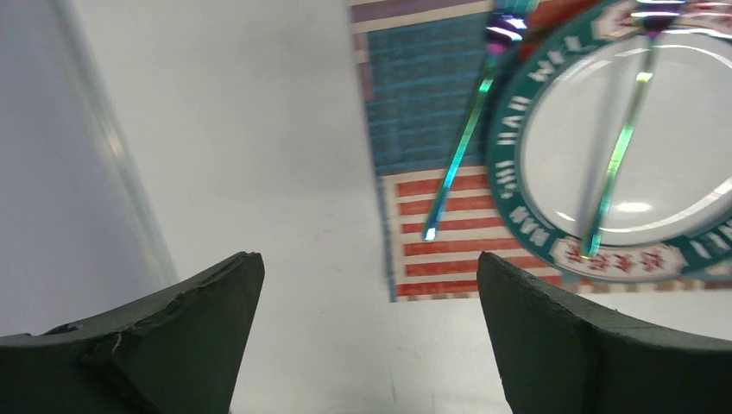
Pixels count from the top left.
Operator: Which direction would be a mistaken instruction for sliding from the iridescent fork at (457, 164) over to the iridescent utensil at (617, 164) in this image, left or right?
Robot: left
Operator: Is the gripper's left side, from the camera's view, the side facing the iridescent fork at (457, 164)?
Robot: no
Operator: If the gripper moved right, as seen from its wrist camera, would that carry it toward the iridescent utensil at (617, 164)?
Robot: yes
